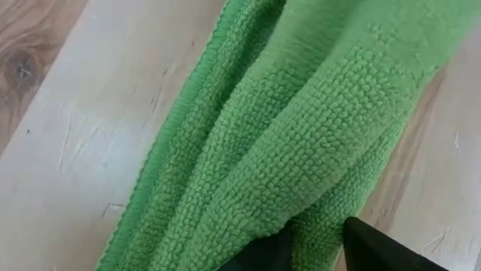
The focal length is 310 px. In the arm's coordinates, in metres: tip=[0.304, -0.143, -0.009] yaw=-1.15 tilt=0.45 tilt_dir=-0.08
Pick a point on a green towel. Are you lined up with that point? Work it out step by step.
Green towel: pixel (280, 132)
Going straight down, the gripper lands at: (313, 232)
Offset right in the image ≈ -0.016 m
Offset up in the image ≈ 0.030 m
Image right, in the arm's axes = (cos(yaw), sin(yaw)) = (cos(-1.15), sin(-1.15)) = (0.408, -0.913)
Image up, in the arm's axes = (-sin(yaw), cos(yaw)) = (0.913, 0.408)
Move = offset right · image right + offset up · image up = -0.016 · (0.408, -0.913) + 0.030 · (0.913, 0.408) = (0.021, 0.027) m
Target = tip + move = (0.304, -0.143) + (0.021, 0.027) = (0.325, -0.116) m
Distance to move = √(0.021² + 0.027²) = 0.034 m
Lined up (within 0.02 m)? 0.034 ≥ 0.02, so no
